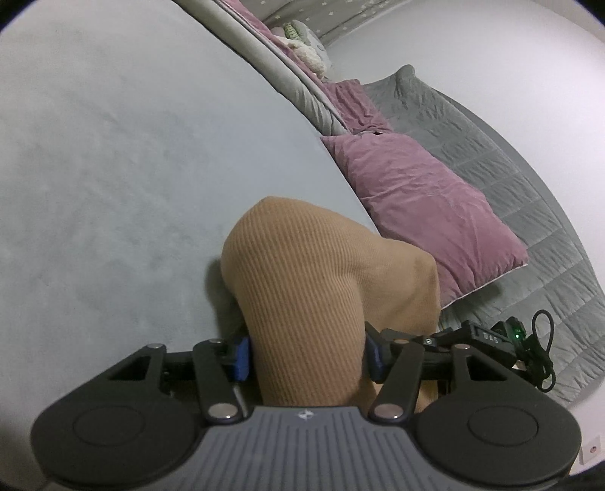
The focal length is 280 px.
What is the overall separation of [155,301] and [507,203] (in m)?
1.107

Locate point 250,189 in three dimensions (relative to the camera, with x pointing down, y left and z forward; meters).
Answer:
(-0.065, 0.051, 0.250)

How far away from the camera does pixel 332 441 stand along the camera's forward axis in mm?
50

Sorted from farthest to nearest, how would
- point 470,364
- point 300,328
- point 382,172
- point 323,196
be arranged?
point 382,172, point 323,196, point 300,328, point 470,364

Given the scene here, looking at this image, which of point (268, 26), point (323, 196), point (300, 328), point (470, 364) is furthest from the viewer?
point (268, 26)

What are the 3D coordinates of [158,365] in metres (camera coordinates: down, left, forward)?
(0.034, 0.047, 0.076)

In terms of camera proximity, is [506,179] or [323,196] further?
[506,179]

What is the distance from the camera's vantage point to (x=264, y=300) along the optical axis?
0.116 meters

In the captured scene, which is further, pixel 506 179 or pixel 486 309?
pixel 506 179

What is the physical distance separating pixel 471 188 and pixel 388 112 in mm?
745

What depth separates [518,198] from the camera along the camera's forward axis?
0.811m

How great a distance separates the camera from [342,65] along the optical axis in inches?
69.86

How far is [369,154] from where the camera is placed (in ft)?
2.597

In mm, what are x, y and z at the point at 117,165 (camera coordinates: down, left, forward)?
(-53, 105, 125)

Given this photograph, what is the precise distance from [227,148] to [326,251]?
0.617 ft

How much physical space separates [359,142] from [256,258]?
83.3 cm

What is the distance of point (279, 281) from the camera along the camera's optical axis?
0.117 m

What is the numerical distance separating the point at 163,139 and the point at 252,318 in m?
0.149

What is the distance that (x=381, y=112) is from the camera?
4.126ft

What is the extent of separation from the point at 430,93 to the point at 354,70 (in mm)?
775

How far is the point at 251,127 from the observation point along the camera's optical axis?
0.352 metres

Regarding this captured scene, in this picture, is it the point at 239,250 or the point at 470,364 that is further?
the point at 239,250

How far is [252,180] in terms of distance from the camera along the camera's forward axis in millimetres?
263
